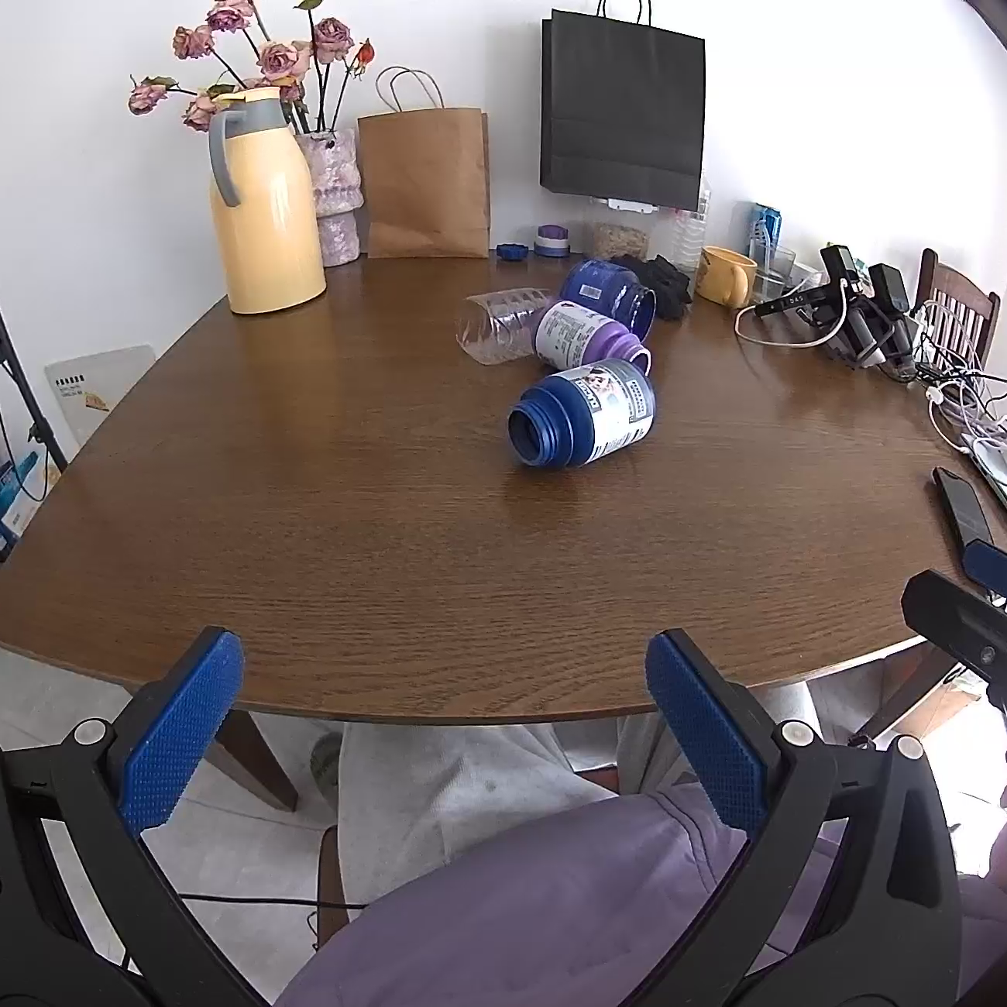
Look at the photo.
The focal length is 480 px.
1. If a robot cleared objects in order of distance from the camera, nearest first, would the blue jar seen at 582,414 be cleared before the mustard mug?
yes
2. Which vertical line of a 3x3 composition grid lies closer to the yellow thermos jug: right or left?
left
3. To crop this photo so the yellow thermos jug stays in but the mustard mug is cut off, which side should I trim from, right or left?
right
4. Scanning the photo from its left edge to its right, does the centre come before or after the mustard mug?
before
